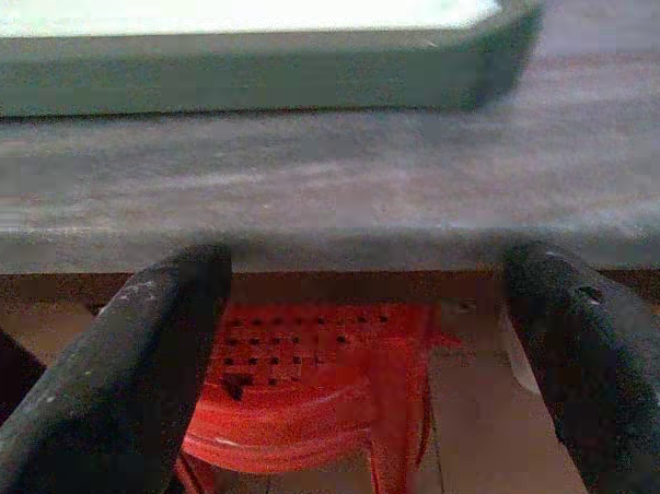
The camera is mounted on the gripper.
Check whether the distance from the camera to point (x=627, y=13) is below 9 inches. Yep
How far into the scene is point (x=212, y=156), counting from the camera? Use inches. Around 4.3 inches
For this image, determine the depth of point (x=164, y=359). Use inches. Around 2.7 inches
For this image, determine the depth of point (x=293, y=399). Use inches. Around 12.7 inches
Point (x=173, y=152) and point (x=638, y=218): which of them is farther from the lens? Point (x=173, y=152)
How far is point (x=546, y=212) to point (x=627, y=13)? Use inches. Around 4.1 inches
How far does the camera sit from point (x=546, y=212)? Use inches. Around 3.6 inches
